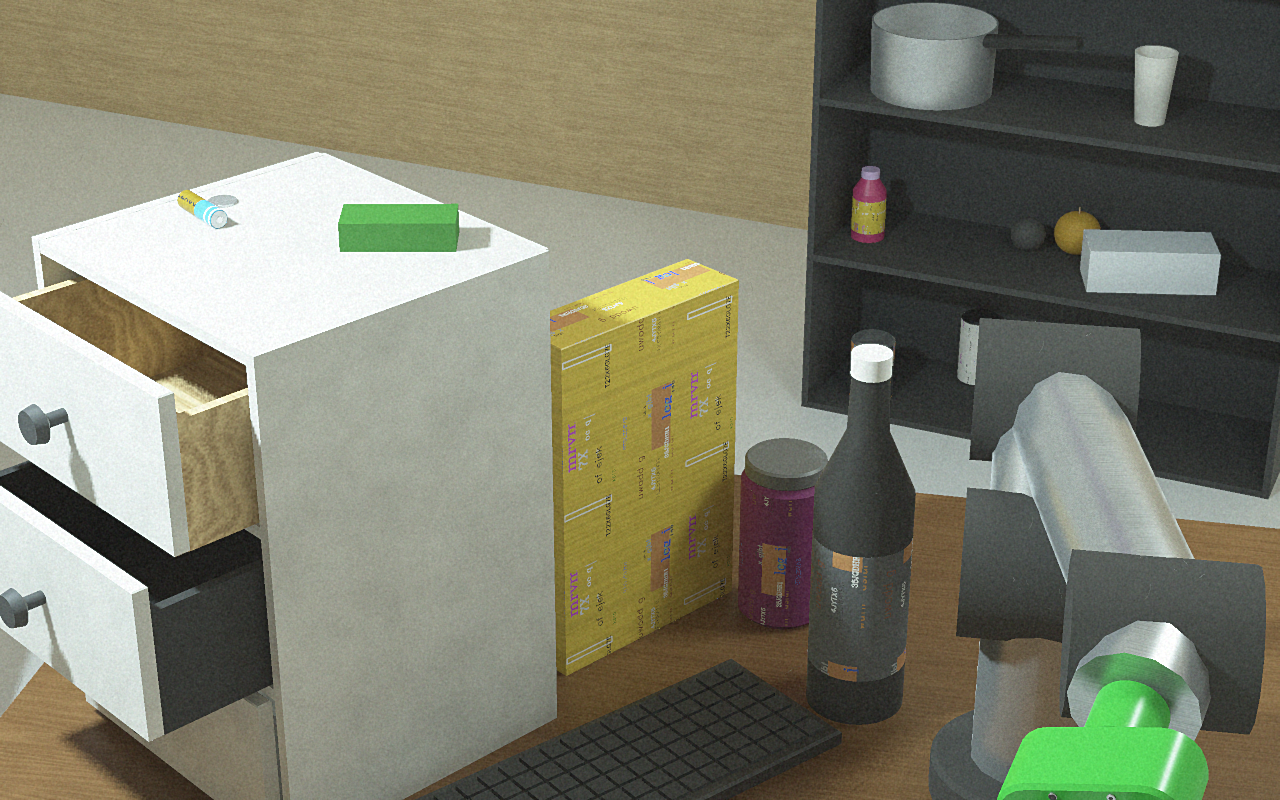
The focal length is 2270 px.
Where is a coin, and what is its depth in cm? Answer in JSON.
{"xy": [223, 200], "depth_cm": 166.8}
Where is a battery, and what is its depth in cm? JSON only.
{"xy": [202, 209], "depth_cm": 162.6}
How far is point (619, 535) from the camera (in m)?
1.804
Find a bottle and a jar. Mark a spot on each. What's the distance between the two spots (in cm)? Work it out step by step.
Bottle: at (861, 559), depth ≈ 169.1 cm
Jar: at (777, 531), depth ≈ 183.1 cm
Difference across the image ≈ 5.5 cm
Depth difference = 183.1 - 169.1 = 14.0 cm
Distance = sqrt(difference across the image^2 + depth difference^2) = sqrt(5.5^2 + 14.0^2) = 15.0 cm
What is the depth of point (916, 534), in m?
2.019
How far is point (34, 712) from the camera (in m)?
1.771
